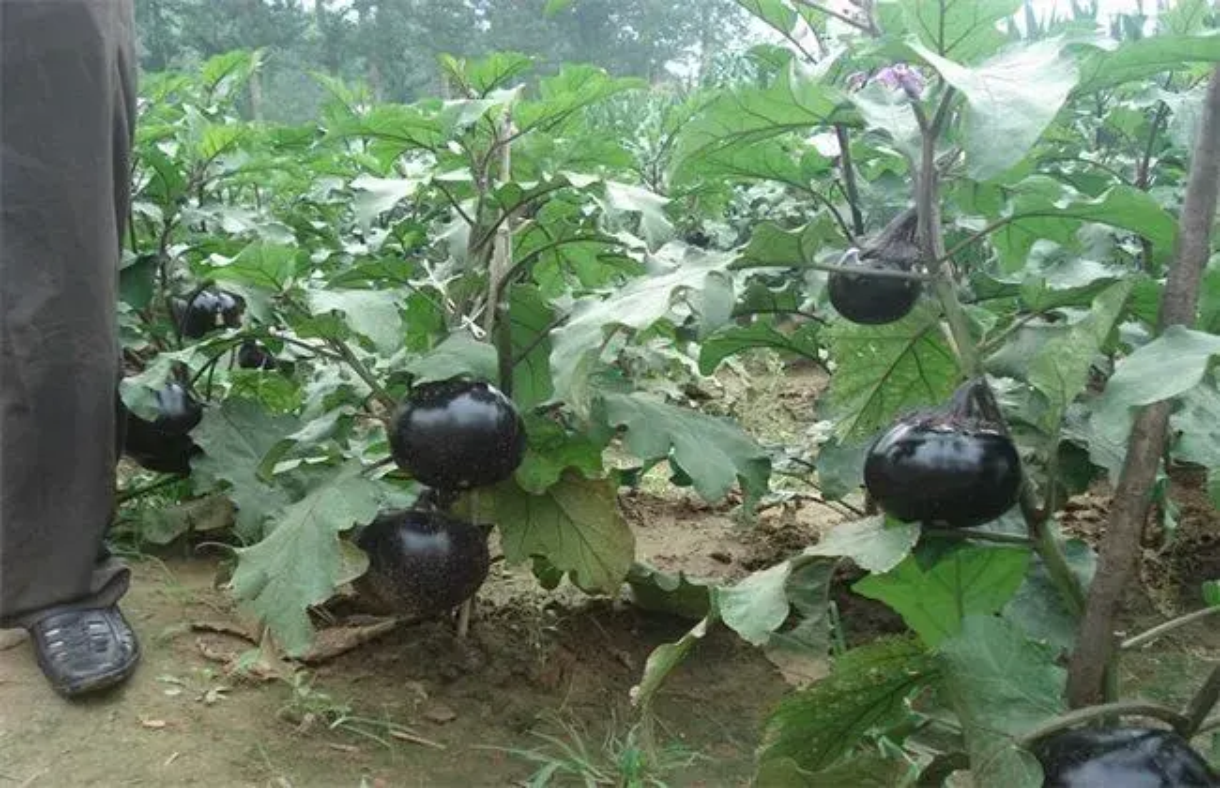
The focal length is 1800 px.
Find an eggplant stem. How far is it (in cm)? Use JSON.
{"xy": [969, 346], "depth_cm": 156.5}
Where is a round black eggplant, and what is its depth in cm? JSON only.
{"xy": [945, 466], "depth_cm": 148.9}
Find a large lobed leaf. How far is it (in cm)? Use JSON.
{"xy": [305, 556], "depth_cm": 186.3}
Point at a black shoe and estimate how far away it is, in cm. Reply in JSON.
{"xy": [85, 650], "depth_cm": 206.0}
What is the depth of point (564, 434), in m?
2.05
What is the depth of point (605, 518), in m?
2.05
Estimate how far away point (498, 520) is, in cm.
207.2
